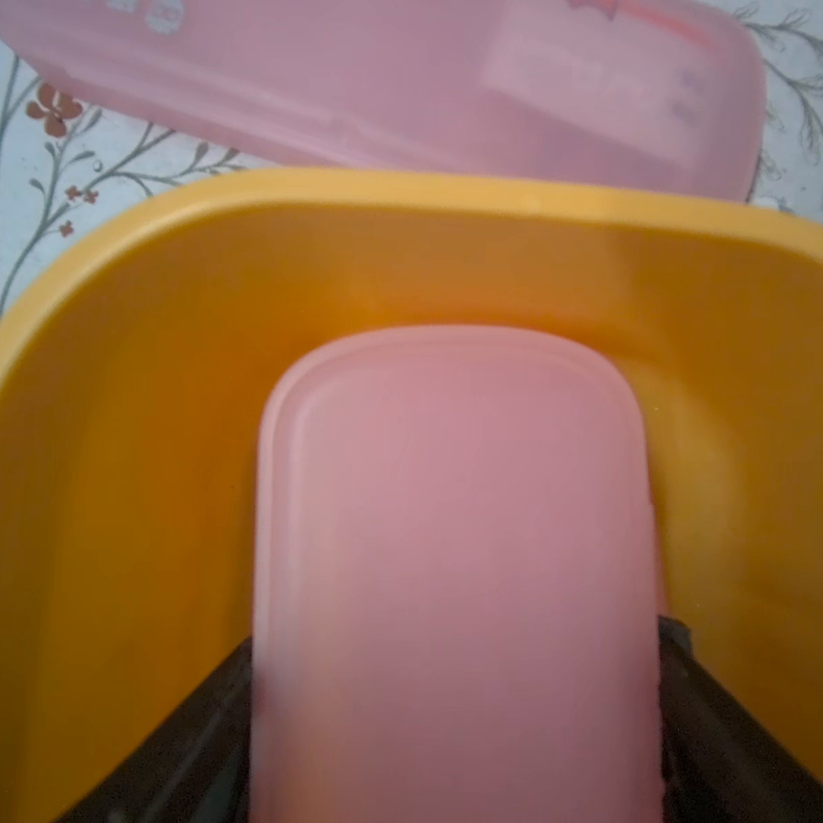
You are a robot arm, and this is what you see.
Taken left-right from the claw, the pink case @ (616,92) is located four centimetres to the right.
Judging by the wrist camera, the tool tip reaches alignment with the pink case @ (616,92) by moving up.
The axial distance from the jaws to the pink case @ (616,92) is nine centimetres.
